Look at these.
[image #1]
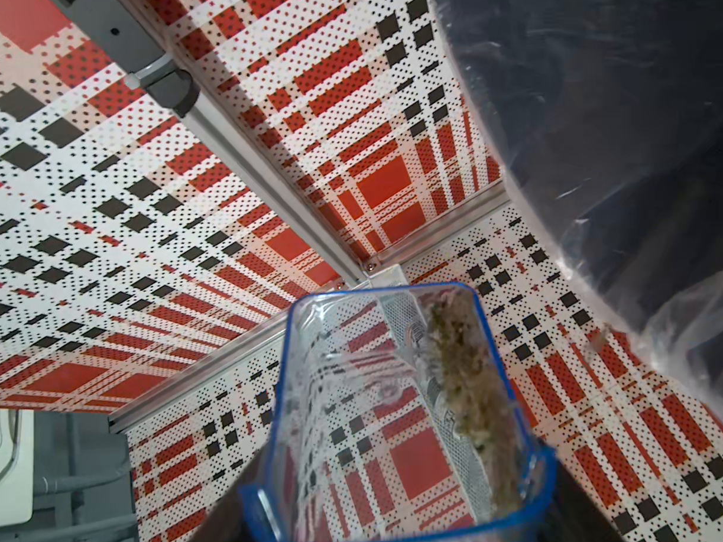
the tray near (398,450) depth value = 10.3 centimetres
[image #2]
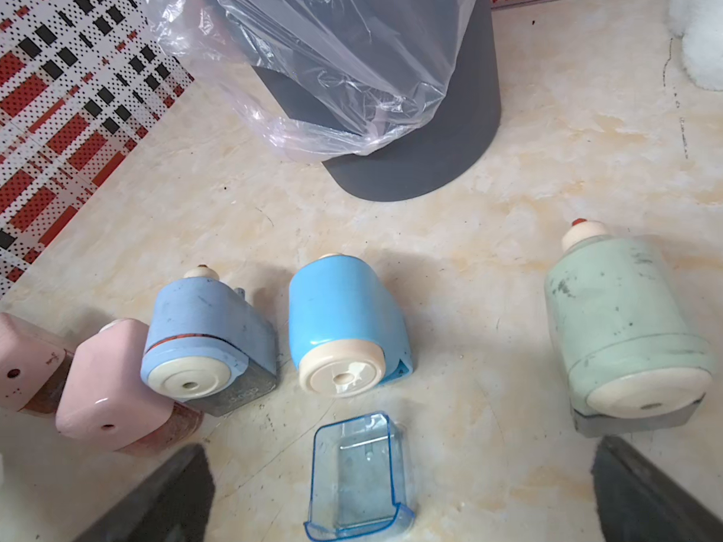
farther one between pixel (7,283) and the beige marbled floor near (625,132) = pixel (7,283)
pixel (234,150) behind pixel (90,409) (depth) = 27.8 centimetres
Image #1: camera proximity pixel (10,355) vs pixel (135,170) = pixel (135,170)
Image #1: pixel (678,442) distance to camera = 49.9 centimetres
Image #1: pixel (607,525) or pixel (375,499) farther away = pixel (375,499)
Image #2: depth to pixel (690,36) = 29.0 centimetres
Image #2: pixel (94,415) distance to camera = 28.4 centimetres
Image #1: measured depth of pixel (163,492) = 70.4 centimetres
